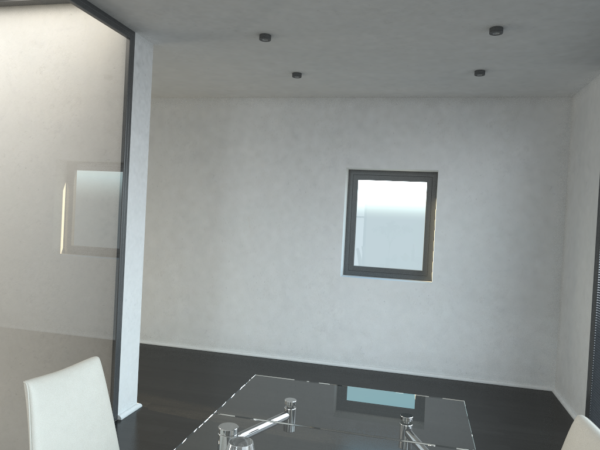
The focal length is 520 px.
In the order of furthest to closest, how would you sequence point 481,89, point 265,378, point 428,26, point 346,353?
point 346,353 > point 481,89 > point 428,26 > point 265,378

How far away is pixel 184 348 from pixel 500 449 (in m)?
3.36

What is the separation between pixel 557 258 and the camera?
4787 mm

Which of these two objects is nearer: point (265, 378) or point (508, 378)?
point (265, 378)

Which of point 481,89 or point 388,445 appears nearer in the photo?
point 388,445

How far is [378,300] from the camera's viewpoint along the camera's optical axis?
5.16 meters

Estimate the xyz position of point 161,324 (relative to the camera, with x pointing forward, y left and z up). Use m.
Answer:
(5.70, 1.52, -1.09)

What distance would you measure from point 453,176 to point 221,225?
2.42 meters

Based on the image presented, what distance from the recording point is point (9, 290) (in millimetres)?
2620

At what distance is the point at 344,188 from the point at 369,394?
319cm

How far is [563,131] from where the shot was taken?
4.77 metres

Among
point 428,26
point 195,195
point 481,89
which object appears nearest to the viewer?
point 428,26

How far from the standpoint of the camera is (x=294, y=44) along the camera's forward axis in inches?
145

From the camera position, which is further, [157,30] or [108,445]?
[157,30]

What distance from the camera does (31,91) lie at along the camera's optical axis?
2.69m

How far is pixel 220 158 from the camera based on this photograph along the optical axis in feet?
18.2

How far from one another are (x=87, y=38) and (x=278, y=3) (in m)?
1.17

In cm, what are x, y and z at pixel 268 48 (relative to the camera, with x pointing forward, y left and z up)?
(379, 23, 129)

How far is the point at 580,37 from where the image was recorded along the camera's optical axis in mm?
3270

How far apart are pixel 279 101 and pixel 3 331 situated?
3557 millimetres

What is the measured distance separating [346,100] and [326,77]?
774 mm

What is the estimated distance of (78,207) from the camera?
3108 mm

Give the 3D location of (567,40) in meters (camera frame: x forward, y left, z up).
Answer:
(3.32, -1.71, 1.18)
